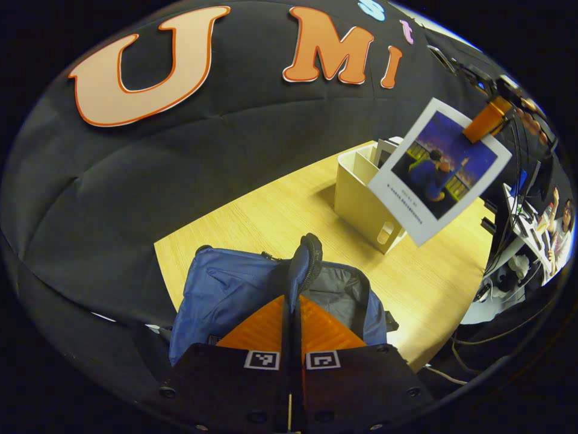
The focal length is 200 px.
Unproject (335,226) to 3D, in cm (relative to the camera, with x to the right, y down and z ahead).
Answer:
(14.3, 3.4, 57.8)

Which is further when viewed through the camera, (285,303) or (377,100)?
(377,100)

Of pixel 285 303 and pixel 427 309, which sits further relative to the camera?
pixel 427 309

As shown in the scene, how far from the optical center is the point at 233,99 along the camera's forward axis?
0.367 meters

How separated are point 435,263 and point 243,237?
60.8 centimetres

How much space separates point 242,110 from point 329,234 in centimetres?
45.7

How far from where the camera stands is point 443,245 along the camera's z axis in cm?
49.7

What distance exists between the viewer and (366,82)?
21.40 inches

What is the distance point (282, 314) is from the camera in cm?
10.9

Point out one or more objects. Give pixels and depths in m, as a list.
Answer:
- schoolbag [238, 289]: 0.345 m

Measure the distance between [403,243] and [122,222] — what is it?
825 millimetres

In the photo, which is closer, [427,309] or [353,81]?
[427,309]

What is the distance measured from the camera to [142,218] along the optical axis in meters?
0.434

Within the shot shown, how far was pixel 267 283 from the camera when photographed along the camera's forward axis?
36.2cm

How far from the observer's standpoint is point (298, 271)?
0.153 m

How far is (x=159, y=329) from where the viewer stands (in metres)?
0.491

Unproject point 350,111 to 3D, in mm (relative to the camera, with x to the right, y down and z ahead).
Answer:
(249, -484, 642)

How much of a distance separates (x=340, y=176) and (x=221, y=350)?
0.510m
